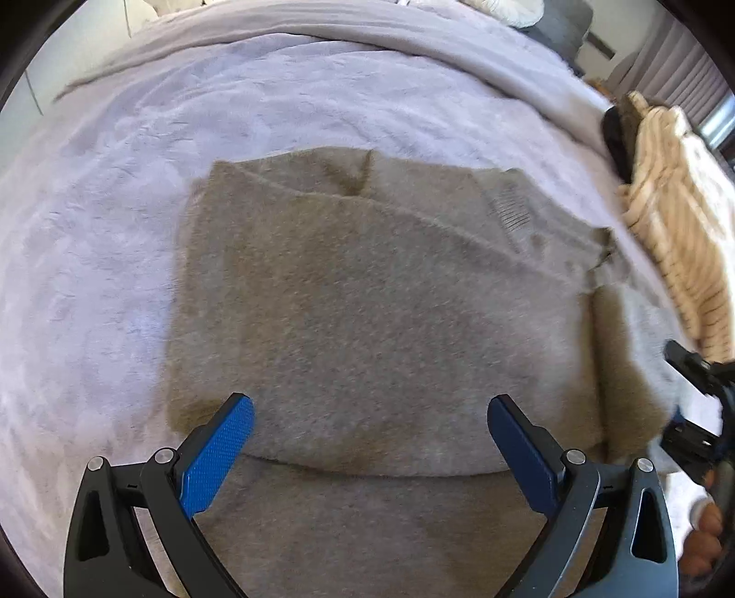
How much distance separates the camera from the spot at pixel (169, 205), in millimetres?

141

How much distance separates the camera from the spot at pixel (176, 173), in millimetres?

147

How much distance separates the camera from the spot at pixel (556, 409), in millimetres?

141

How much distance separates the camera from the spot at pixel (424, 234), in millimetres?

144

